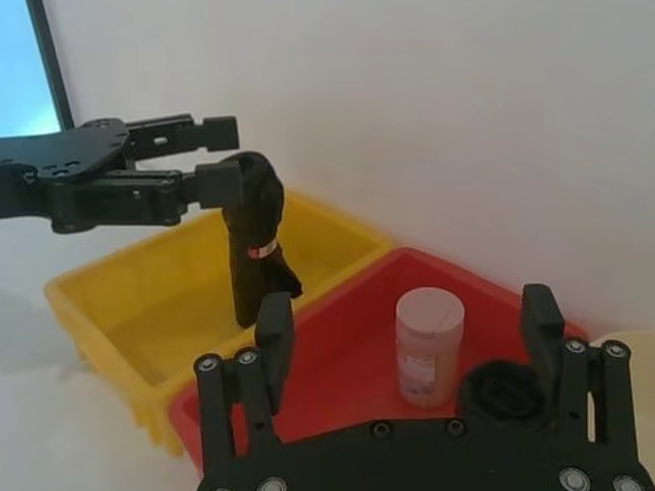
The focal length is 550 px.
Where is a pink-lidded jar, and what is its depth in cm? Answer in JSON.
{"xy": [430, 312], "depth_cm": 39.0}
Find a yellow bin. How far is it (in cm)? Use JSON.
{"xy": [147, 308], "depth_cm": 50.4}
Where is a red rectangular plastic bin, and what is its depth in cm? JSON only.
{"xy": [344, 375], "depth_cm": 43.7}
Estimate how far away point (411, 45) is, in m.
0.430
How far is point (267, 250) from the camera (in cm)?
44.5
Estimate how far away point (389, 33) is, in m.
0.439
